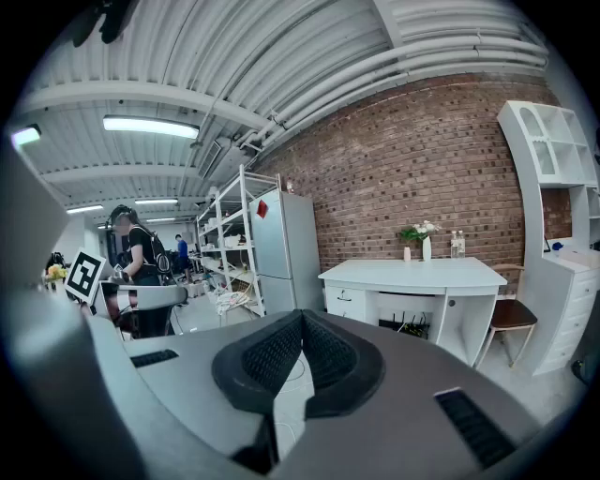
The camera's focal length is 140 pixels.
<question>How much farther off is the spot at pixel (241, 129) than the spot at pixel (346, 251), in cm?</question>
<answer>about 33cm</answer>
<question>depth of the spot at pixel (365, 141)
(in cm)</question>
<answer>about 124cm</answer>
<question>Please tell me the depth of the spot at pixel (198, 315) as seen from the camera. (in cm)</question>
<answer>about 182cm</answer>
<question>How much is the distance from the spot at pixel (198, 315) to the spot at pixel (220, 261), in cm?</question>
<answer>about 116cm</answer>
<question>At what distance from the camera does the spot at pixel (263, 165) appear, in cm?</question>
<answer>about 231cm</answer>
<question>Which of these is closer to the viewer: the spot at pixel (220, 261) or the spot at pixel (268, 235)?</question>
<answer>the spot at pixel (268, 235)</answer>
